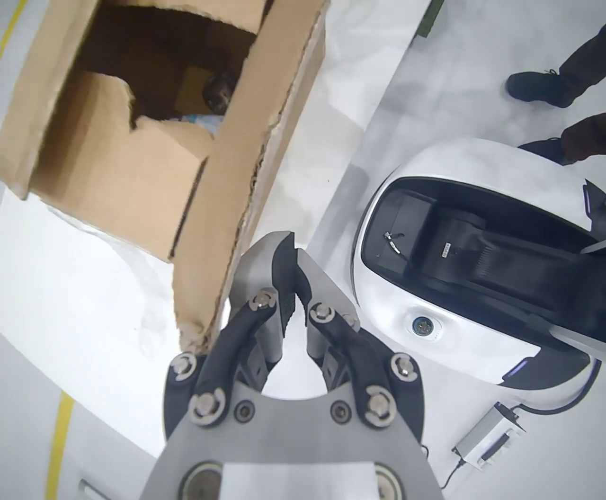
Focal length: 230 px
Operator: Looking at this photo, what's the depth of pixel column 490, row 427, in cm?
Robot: 80 cm
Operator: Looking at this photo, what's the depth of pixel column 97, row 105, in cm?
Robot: 17 cm
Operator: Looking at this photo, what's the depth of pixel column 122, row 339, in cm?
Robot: 37 cm
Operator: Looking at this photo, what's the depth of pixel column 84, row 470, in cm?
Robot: 115 cm
